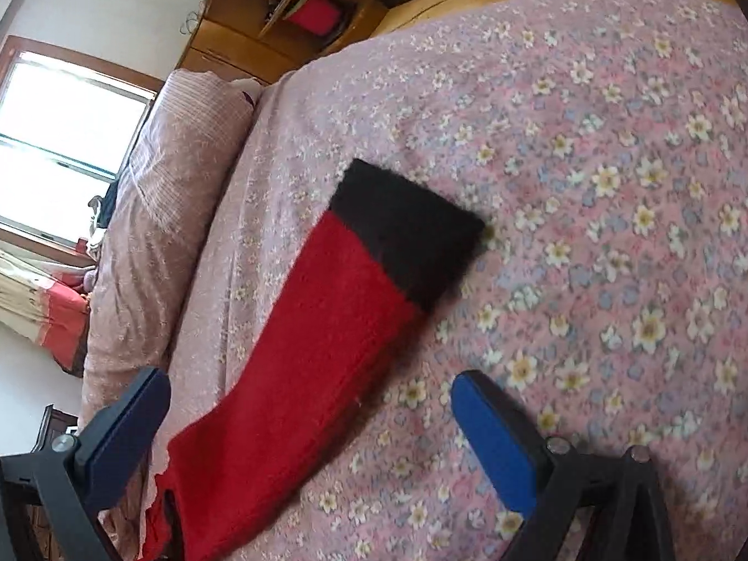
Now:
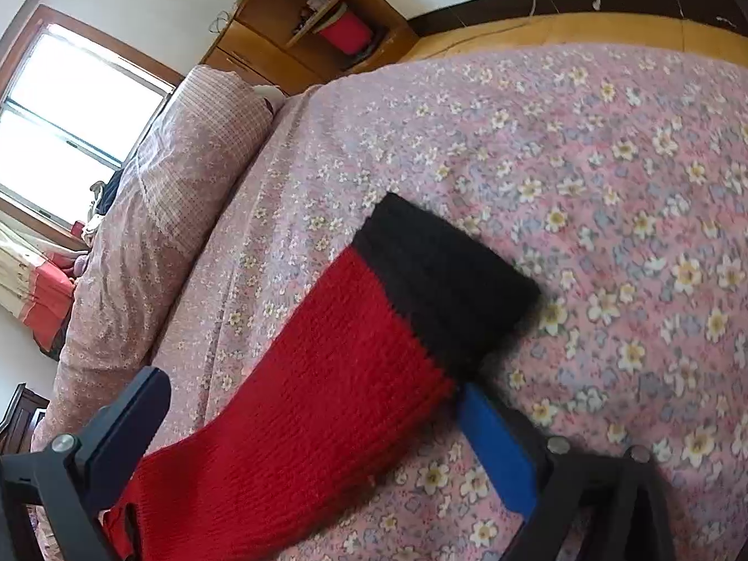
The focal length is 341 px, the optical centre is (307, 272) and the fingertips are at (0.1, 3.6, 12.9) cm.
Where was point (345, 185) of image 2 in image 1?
[320, 159]
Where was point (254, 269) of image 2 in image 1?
[252, 248]
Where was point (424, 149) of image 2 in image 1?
[380, 117]
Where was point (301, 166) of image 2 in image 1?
[282, 149]
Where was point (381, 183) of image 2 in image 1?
[348, 152]
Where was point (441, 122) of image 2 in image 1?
[392, 90]
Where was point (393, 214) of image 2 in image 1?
[359, 177]
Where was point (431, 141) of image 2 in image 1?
[384, 109]
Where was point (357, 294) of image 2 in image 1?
[337, 249]
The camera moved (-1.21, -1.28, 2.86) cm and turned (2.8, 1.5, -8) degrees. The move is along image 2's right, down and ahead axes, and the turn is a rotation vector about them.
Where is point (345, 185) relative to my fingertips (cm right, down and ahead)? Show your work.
Same point in image 1: (320, 159)
Lens distortion: small
Without the rotation = (320, 159) rotated by (-2.8, -1.5, 8) degrees = (325, 180)
Shift in x = 325 − 345 = -20 px
Pixels from centre = 325 − 307 = 18 px
Depth = (focal length × move right − pixels from centre × move ahead) ÷ shift = (341 × (-1.21) − 18 × 2.86) ÷ (-20) = (-412.61 − 51.48) ÷ (-20) = -464.09 ÷ (-20) = 23.2 cm
Right of the camera ≈ 2.6 cm
Down from the camera ≈ -6.1 cm
Offset = (right, down, depth) − fingertips = (2.6, -6.1, 23.2) − (0.1, 3.6, 12.9) = (2.5, -9.7, 10.3) cm
Between the fingers? no
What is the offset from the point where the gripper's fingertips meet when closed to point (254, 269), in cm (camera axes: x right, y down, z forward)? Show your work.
Same point in image 1: (252, 248)
Lens distortion: too large to triangulate
Depth ≈ 29.1 cm
Right of the camera = (x − centre x) × depth ÷ focal length = (254 − 307) × 29.1 ÷ 341 = -4.5 cm
Down from the camera = (y − centre y) × depth ÷ focal length = (269 − 272) × 29.1 ÷ 341 = -0.3 cm
Offset = (right, down, depth) − fingertips = (-4.5, -0.3, 29.1) − (0.1, 3.6, 12.9) = (-4.6, -3.9, 16.2) cm
Between the fingers? no
